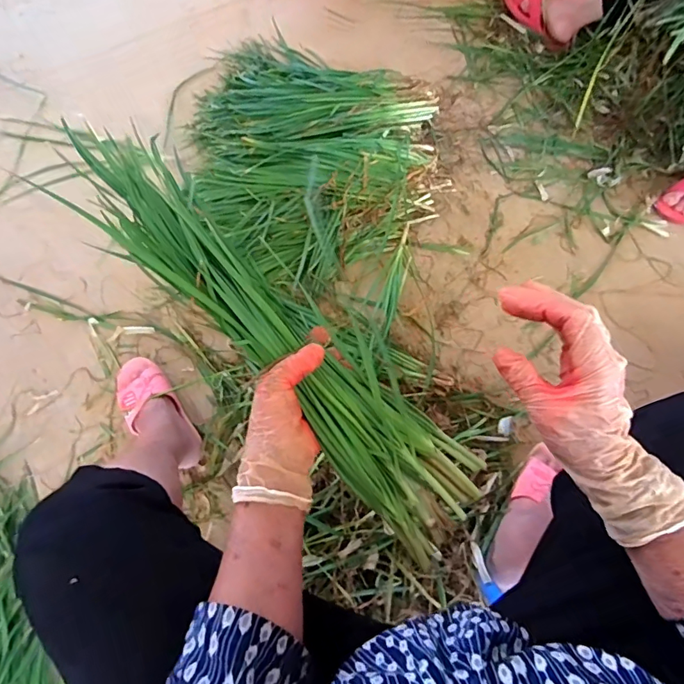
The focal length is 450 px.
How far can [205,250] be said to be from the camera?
453 millimetres

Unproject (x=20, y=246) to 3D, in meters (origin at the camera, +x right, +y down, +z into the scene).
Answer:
(-0.743, -0.220, 1.039)

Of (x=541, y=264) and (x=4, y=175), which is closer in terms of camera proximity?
(x=541, y=264)

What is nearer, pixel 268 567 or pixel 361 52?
pixel 268 567

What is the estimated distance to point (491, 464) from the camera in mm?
787

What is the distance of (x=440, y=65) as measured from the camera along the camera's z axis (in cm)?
121.3

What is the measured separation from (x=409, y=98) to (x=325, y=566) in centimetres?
93.2

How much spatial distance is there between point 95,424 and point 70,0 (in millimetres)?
1423

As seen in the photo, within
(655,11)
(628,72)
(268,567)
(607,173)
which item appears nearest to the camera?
(268,567)

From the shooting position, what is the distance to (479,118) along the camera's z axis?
3.715 ft

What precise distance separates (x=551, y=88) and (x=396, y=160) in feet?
1.765

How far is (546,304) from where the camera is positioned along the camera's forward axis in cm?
34.6

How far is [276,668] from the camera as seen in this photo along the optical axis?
1.073 feet

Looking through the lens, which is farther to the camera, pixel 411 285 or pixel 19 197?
pixel 19 197

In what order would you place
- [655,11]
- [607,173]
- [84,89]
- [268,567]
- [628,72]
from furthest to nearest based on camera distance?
1. [84,89]
2. [628,72]
3. [607,173]
4. [655,11]
5. [268,567]

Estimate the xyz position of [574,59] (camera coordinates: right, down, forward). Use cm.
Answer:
(58.7, -71.3, 113.1)

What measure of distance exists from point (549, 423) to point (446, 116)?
1.034 metres

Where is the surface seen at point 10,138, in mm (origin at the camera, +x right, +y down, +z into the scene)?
(-867, -532, 1175)

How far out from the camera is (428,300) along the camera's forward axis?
3.012 feet

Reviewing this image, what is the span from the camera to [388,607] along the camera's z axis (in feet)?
2.161

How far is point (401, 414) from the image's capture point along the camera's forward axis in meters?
0.453

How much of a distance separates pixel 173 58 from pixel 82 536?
4.444ft

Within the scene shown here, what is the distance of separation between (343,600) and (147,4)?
1.750 meters
